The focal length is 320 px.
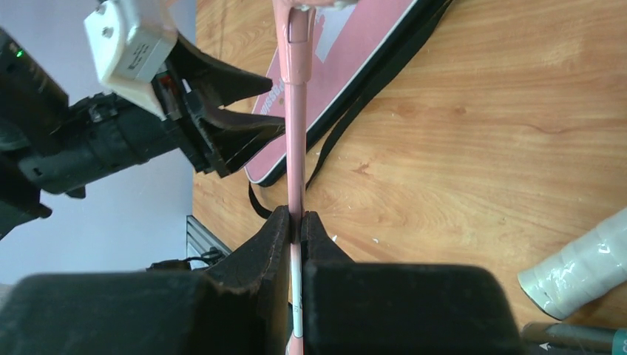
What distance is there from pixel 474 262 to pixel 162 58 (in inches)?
9.92

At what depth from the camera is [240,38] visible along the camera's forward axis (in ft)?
1.796

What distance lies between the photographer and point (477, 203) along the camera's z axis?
226 mm

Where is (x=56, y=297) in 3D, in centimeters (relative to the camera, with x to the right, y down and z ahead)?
(-2.6, 1.2, 3.2)

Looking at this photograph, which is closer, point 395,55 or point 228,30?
point 395,55

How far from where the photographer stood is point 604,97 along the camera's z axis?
169mm

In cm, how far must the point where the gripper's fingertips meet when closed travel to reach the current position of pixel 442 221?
14.9

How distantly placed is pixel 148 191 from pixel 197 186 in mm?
121

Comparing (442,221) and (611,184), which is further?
(442,221)

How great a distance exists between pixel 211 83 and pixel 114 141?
9.9 centimetres

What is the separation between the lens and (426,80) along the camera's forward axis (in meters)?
0.257

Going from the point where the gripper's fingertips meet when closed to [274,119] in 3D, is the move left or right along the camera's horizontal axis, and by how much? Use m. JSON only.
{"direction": "left", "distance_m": 0.026}

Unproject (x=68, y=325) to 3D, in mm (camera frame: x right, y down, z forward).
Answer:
(-23, 14, 30)

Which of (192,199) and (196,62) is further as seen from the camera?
(192,199)

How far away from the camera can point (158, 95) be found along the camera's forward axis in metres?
0.217

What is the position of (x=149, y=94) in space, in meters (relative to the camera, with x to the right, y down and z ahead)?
(-0.105, -0.053, 0.205)

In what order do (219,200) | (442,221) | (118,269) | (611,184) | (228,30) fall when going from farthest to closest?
1. (118,269)
2. (219,200)
3. (228,30)
4. (442,221)
5. (611,184)

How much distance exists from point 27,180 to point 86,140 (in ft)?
0.184

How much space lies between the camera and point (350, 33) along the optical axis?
30.6 centimetres

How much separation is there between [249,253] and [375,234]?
234 mm

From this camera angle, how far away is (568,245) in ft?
0.553

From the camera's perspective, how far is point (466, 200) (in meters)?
0.233

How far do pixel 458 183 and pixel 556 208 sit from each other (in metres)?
0.063

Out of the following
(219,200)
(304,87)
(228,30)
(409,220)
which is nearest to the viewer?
(304,87)

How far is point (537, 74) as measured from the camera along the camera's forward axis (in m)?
0.194

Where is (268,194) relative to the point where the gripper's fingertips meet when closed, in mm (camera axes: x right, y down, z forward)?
(-58, 10, 330)

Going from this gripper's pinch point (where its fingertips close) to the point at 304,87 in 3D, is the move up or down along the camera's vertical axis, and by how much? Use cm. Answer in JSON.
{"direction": "up", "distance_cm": 4.4}
